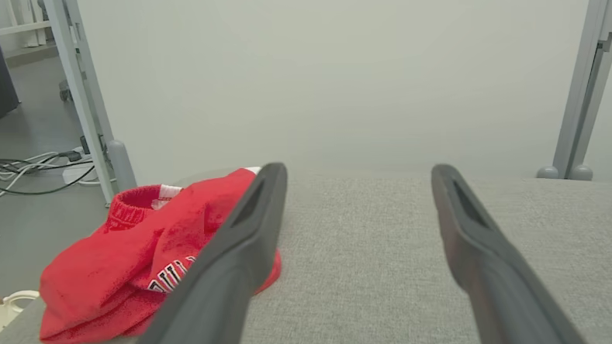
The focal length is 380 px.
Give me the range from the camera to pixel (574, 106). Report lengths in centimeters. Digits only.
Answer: 61.9
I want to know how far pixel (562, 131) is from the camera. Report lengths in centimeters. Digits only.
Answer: 64.5
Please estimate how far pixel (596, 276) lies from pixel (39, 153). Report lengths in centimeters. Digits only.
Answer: 173.9
